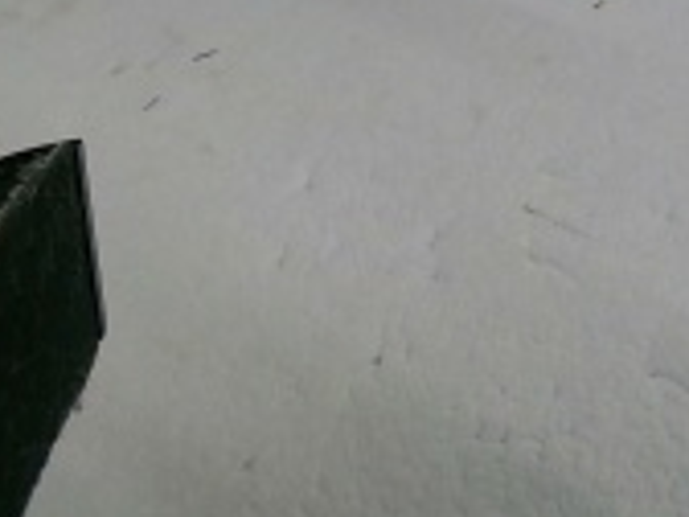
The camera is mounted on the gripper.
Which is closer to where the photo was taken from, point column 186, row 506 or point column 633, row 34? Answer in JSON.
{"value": "point column 186, row 506"}
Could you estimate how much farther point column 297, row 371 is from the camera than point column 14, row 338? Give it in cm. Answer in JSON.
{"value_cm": 6.5}
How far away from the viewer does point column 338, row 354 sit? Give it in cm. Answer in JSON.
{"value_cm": 15.4}
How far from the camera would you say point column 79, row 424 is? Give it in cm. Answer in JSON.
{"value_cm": 14.9}
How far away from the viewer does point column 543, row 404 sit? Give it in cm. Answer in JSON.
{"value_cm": 14.6}
